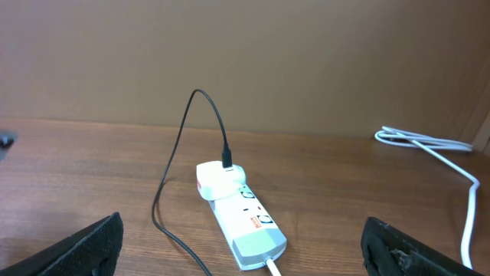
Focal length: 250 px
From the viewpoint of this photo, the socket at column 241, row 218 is 32.4 cm away.
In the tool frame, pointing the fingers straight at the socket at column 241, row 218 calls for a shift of 0.2 cm left and 16.0 cm down.
